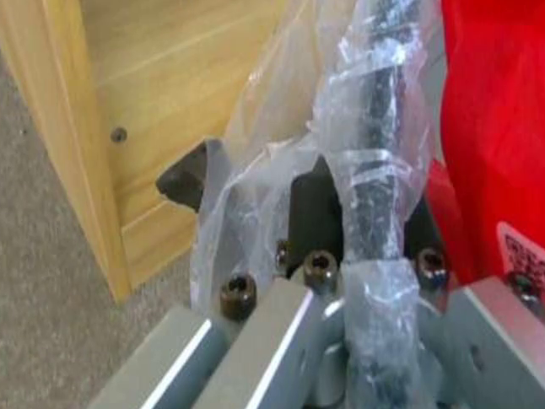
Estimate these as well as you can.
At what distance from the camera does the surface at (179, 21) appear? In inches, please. 18.1 in
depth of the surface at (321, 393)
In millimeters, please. 96 mm
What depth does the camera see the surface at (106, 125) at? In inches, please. 15.1 in
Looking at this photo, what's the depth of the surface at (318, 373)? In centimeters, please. 9.5 cm
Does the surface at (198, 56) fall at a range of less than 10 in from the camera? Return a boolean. False
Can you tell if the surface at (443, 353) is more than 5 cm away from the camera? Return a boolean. True
